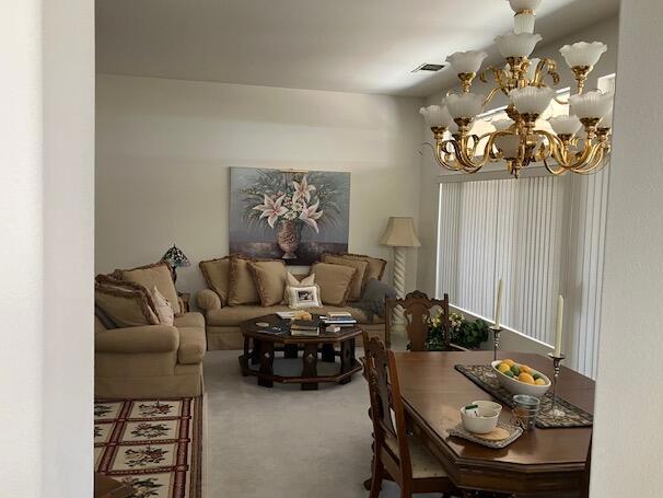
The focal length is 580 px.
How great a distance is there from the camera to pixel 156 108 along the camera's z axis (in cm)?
655

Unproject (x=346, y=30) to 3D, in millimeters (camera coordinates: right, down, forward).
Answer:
(116, -1716, 4549)

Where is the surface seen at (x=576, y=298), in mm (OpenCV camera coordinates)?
(1899, 382, 4536)

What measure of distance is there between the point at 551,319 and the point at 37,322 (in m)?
4.64

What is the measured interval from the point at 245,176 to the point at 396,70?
7.06 ft

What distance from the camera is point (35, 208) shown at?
848mm

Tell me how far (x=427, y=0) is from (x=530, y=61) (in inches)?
50.5

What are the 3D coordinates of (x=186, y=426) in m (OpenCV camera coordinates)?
(-1.00, 1.23, 4.02)

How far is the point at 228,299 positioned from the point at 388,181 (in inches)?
99.4

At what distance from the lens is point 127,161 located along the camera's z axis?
6.52 metres

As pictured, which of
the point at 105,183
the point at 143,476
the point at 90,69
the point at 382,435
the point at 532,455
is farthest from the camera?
the point at 105,183

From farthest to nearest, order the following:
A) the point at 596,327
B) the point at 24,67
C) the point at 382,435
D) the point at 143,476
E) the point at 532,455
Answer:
the point at 596,327
the point at 143,476
the point at 382,435
the point at 532,455
the point at 24,67

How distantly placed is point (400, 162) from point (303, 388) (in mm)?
3519

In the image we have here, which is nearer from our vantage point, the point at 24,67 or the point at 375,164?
the point at 24,67

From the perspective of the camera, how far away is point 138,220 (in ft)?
21.6

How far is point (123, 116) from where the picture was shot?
646 cm

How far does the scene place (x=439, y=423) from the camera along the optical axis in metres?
2.35

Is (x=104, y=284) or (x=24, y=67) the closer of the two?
(x=24, y=67)

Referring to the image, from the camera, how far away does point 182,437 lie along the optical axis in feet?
12.6

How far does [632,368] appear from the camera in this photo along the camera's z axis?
3.30ft

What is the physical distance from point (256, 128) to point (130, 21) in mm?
2526

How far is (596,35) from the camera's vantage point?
4.31 m

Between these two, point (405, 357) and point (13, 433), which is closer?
point (13, 433)
